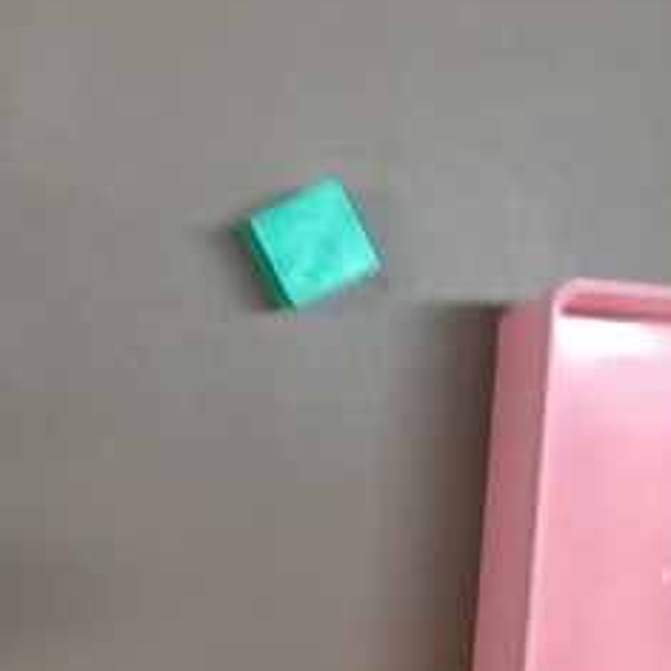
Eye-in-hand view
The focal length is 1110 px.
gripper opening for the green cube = 5.6 cm
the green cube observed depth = 53.7 cm
